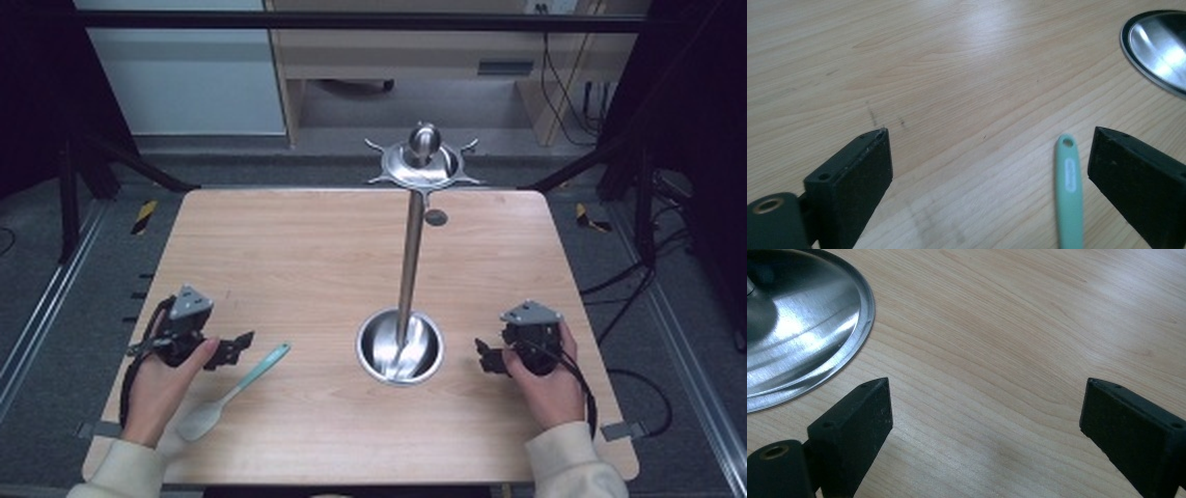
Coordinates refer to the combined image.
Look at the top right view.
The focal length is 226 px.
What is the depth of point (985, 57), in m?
0.233
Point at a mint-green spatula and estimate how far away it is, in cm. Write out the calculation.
Location: (1069, 197)
Edges: (1055, 192), (1081, 190)
Size in pixels = √((1081 − 1055)² + (192 − 190)²) = 26 px
True size ≈ 1.8 cm
Distance from the camera = focal length × true size ÷ size in pixels = 226 × 1.8 ÷ 26 = 15.6 cm
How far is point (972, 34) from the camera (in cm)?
25.3
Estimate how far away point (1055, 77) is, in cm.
21.9
